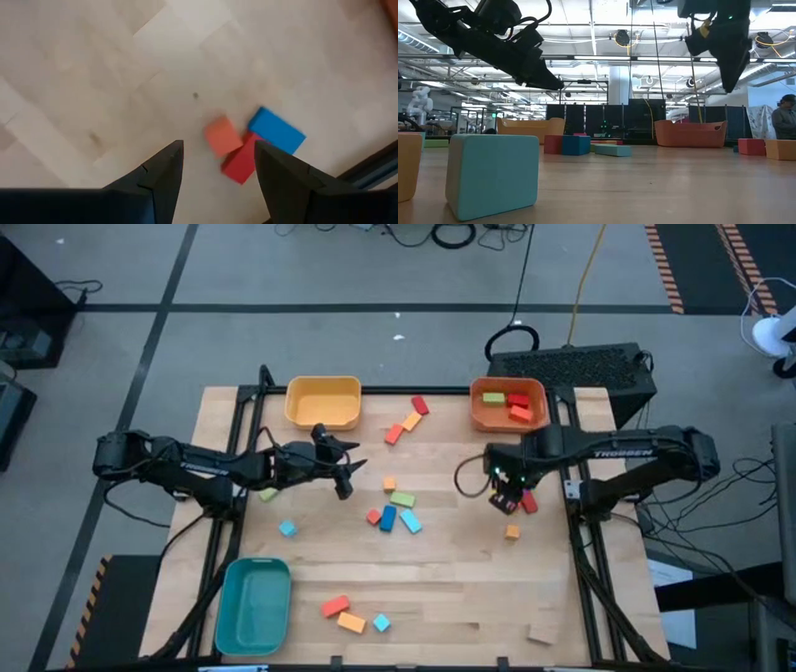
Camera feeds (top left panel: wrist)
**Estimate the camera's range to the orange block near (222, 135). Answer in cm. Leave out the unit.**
20.7

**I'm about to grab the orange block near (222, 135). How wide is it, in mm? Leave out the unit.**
31

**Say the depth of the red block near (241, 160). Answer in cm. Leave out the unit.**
23.0

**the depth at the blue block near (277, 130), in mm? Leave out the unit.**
222

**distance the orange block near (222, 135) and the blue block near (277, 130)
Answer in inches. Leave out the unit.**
2.5

